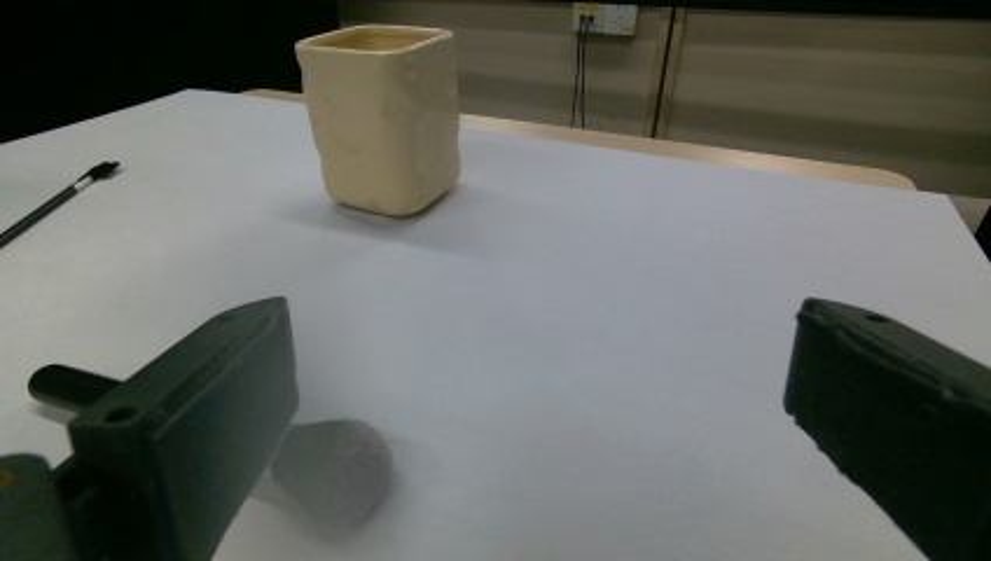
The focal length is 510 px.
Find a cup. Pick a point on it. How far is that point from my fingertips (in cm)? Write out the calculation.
Where the fingertips would meet: pixel (534, 309), depth ≈ 11.2 cm
Cup: pixel (377, 68), depth ≈ 28.7 cm
Forward = object depth - fingertip depth = 28.7 - 11.2 = 17.5 cm
Right of the fingertips ≈ -7.5 cm
Down from the fingertips ≈ -12.6 cm
Distance = sqrt(forward^2 + right^2 + down^2) = sqrt(17.5^2 + (-7.5)^2 + (-12.6)^2) = 22.8 cm
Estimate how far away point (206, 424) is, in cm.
6.4
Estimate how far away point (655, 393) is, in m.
0.22
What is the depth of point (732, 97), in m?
1.38
